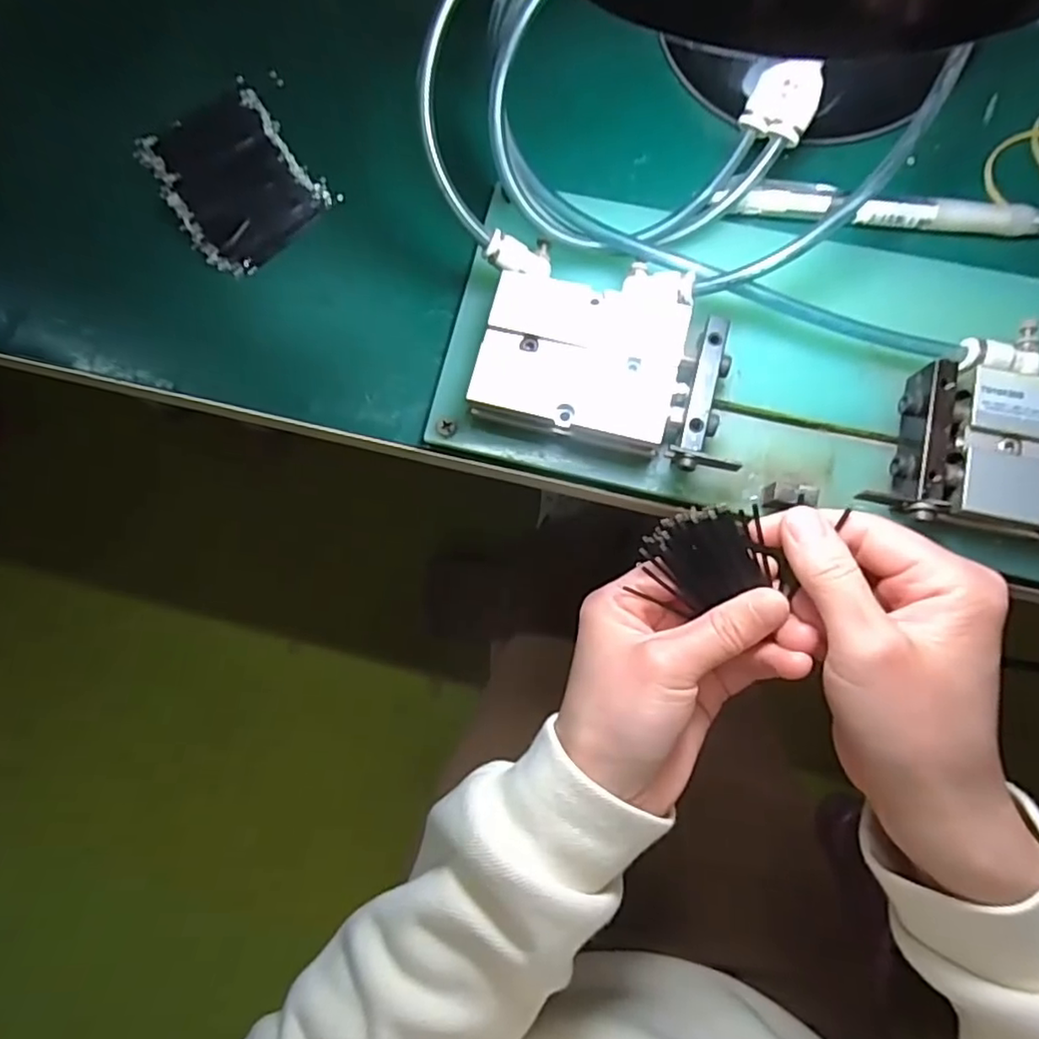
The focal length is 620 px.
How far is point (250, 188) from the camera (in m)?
0.273
